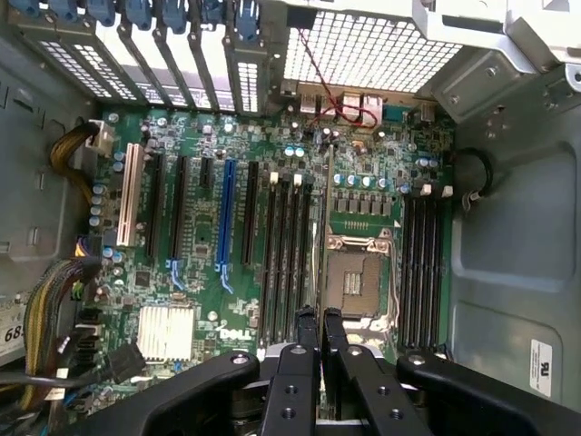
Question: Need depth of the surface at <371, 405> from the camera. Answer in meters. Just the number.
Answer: 0.080

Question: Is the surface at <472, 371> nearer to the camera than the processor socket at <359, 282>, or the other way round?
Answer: surface at <472, 371>

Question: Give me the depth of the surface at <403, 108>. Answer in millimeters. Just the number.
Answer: 321

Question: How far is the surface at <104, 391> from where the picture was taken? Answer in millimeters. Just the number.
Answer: 291

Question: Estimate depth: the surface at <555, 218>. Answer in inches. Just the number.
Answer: 8.5

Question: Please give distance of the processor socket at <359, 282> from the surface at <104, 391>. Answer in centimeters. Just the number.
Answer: 23.3

